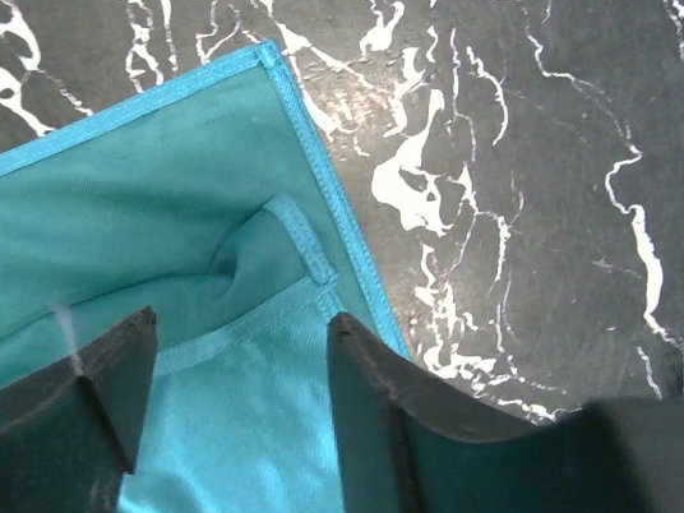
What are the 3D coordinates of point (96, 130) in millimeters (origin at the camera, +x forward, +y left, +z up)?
(211, 99, 51)

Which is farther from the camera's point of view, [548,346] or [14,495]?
[548,346]

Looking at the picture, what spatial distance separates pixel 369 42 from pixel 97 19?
10.8 cm

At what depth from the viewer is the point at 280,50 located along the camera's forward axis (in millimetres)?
218

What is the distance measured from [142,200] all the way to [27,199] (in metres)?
0.05

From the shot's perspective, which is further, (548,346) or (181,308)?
(548,346)

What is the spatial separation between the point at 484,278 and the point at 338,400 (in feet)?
0.44

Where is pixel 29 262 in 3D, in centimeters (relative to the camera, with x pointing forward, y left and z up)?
(21.5, 13.0, -0.2)

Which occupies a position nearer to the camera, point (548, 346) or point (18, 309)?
point (18, 309)

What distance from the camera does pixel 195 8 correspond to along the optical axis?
21.0 centimetres

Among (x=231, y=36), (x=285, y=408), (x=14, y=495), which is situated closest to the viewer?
(x=14, y=495)

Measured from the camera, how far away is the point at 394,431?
0.267 feet

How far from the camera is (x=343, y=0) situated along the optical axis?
219 mm

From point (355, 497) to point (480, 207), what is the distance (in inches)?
6.15

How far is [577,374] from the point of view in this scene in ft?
0.86

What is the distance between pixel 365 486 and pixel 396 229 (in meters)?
0.15

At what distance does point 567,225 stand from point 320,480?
155 millimetres

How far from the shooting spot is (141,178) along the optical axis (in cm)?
21.7

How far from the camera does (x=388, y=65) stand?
22.6 cm

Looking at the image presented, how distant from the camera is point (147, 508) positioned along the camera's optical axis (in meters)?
0.24

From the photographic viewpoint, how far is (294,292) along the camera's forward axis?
0.769 ft

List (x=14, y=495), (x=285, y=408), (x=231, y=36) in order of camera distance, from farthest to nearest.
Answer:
1. (x=285, y=408)
2. (x=231, y=36)
3. (x=14, y=495)

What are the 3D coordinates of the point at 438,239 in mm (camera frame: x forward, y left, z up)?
(241, -40, 7)
